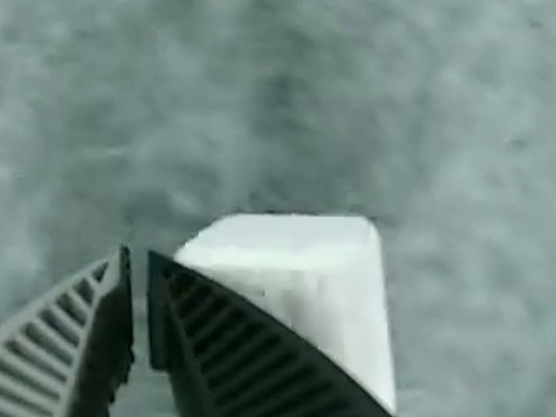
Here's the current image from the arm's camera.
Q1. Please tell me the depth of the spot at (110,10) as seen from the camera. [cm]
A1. Roughly 12.8 centimetres.

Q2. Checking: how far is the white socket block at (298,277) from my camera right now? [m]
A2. The camera is 0.115 metres from the white socket block at (298,277).

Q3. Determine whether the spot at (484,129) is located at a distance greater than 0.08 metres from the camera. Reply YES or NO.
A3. YES

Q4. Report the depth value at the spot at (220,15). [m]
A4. About 0.133 metres from the camera.

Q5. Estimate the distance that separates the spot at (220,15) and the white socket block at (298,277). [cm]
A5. It's about 5.1 centimetres.

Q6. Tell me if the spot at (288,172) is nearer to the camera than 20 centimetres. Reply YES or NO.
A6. YES

